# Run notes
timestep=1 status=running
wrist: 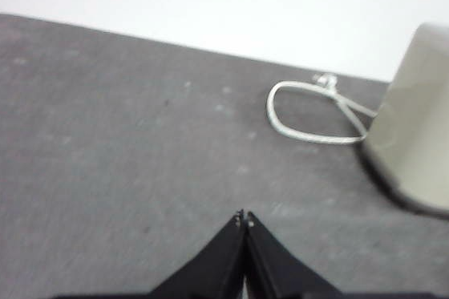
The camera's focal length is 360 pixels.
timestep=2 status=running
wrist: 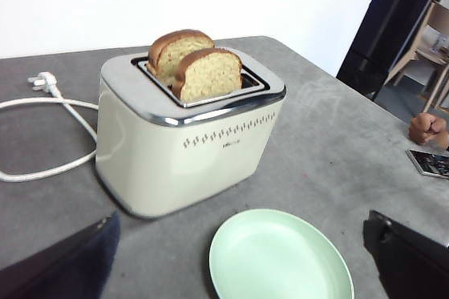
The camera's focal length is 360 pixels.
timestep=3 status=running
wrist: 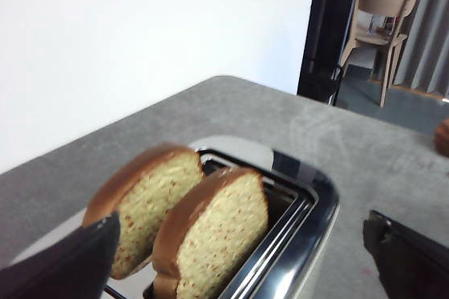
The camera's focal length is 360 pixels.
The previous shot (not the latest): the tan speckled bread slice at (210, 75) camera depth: 18.1 inches
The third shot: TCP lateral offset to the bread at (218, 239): Left by 0.6 inches
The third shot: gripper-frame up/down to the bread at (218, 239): Down by 2.5 inches
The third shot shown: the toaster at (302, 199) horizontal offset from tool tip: Right by 1.9 inches
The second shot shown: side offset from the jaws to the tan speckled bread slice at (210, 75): Left by 1.7 inches
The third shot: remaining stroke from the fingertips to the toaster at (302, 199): 5.8 inches
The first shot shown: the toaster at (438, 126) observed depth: 14.4 inches
